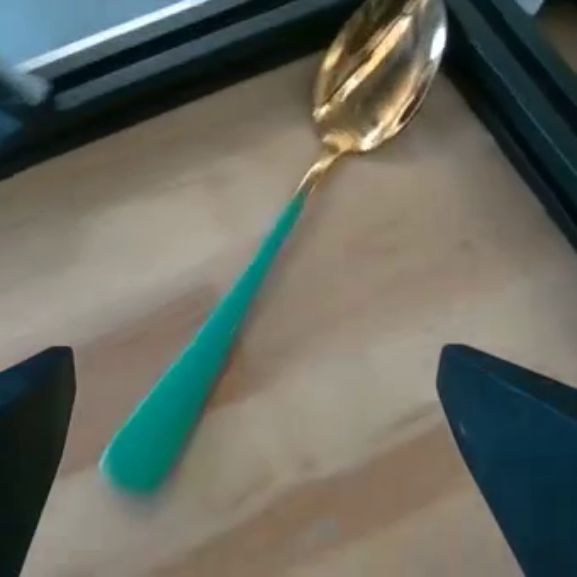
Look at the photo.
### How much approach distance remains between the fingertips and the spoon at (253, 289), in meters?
0.061 m forward.

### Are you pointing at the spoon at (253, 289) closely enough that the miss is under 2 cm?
Yes

